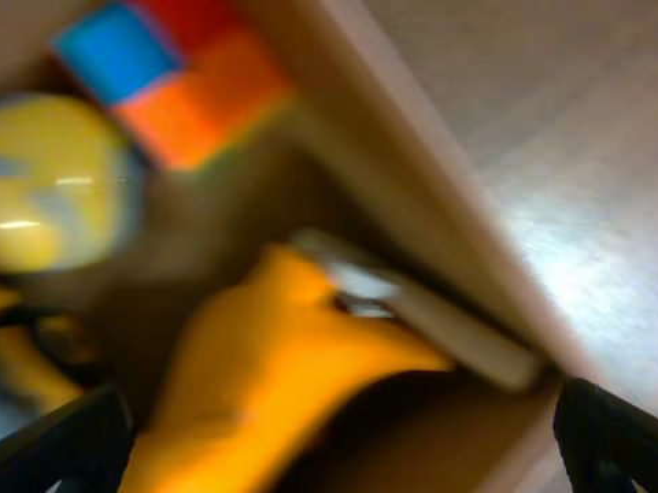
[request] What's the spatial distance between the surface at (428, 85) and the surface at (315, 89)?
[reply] About 0.099 m.
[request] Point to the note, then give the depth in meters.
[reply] Not in frame.
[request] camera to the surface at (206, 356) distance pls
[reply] About 0.147 m.
